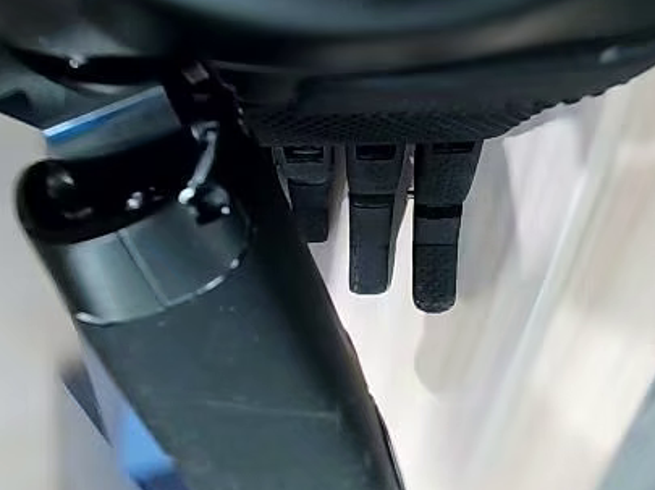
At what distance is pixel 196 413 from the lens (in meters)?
0.07

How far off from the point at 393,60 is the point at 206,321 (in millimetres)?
37

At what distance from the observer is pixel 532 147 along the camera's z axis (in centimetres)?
14.6

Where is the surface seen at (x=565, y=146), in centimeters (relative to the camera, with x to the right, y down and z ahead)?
(6.8, -2.8, 14.1)

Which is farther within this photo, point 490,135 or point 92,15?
point 490,135

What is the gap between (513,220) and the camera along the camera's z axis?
0.15 m

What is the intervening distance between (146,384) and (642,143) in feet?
0.45

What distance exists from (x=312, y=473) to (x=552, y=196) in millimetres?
110

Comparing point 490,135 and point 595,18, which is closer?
point 595,18

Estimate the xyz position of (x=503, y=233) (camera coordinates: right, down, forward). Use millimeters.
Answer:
(56, -4, 155)

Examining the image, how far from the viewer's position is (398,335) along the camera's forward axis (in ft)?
0.62

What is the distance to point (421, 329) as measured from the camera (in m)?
0.18

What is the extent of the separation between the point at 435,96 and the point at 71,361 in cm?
40.3

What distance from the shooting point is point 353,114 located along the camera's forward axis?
62 millimetres

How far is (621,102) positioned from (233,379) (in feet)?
0.42

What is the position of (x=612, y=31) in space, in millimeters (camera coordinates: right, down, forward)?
(29, -22, 51)

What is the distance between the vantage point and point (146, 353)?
0.06m

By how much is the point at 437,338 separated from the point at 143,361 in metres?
0.13

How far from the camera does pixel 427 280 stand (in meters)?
0.13

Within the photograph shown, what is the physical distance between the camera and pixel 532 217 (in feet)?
0.49
